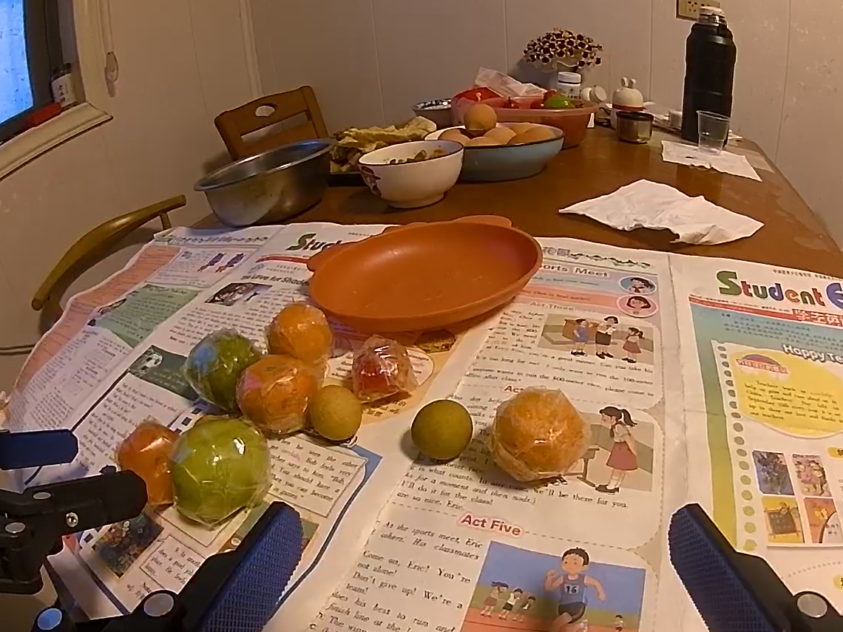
object width the green fruit at (444, 427): 2.7 centimeters
more remote of the green fruit at (444, 427) and the orange bear-eared plate at (418, 274): The orange bear-eared plate
